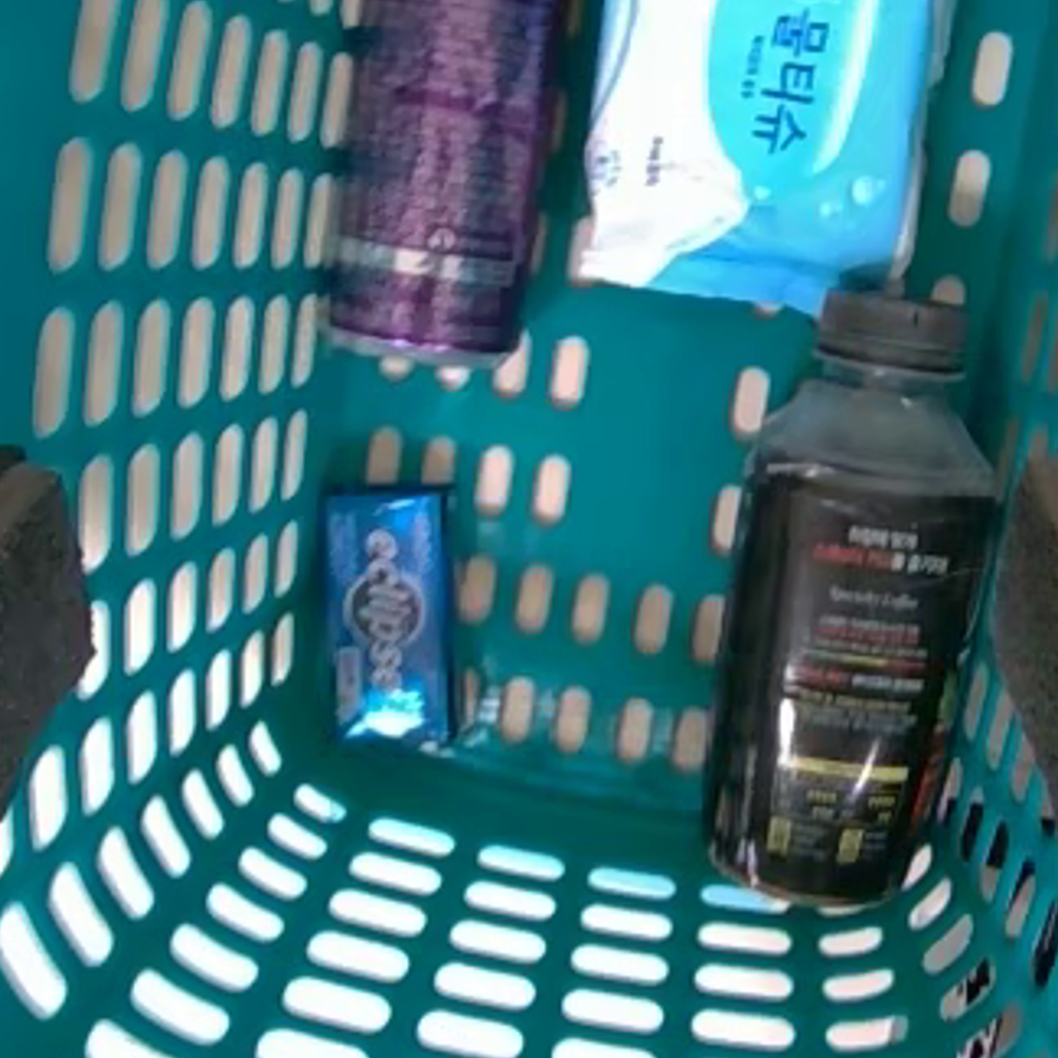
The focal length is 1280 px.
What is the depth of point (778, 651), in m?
0.33
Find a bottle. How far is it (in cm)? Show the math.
Location: (873, 491)
Endpoints: (806, 898), (906, 302)
Span in pixels = sqrt((906 - 806)^2 + (898 - 302)^2) = 604 px
Actual span ≈ 15.9 cm
Distance from the camera = focal length * actual span / span in pixels = 1280 * 15.9 / 604 = 33.7 cm
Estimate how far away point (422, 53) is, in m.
0.33
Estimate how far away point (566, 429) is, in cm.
39.2
